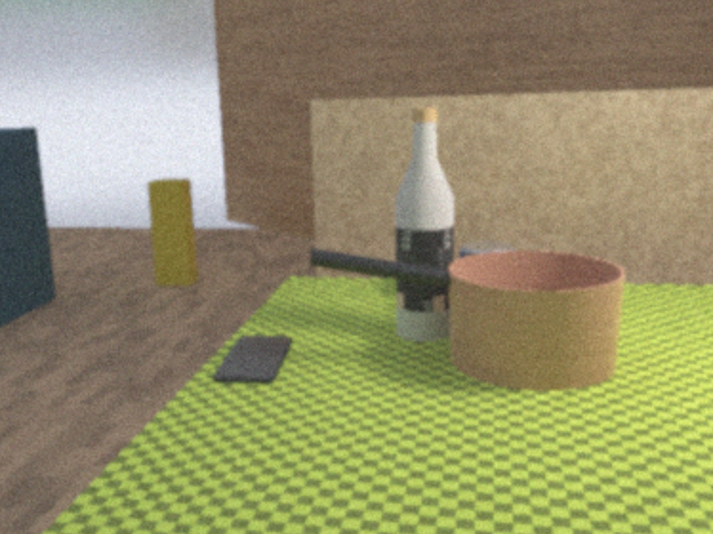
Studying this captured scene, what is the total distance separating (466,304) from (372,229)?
749 mm

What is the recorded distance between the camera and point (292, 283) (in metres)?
1.375

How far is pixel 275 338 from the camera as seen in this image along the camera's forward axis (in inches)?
41.86

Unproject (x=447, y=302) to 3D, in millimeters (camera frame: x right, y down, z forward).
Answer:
(119, 47, 1066)

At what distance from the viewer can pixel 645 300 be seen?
4.050 feet

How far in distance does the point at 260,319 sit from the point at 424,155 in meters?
0.348

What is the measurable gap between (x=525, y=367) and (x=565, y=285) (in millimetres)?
195

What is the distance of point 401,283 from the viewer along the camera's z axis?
1067mm

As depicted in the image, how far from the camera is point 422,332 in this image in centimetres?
106.5

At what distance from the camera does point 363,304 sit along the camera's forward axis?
1243 mm

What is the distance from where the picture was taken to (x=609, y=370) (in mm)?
928

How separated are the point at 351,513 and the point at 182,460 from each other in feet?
0.610

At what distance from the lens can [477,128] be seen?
1577mm

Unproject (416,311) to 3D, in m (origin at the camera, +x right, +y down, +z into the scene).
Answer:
(0.079, 0.059, 1.060)

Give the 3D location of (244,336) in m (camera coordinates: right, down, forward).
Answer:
(-0.151, 0.094, 1.073)

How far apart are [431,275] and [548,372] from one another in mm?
173

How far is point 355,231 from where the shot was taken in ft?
5.463
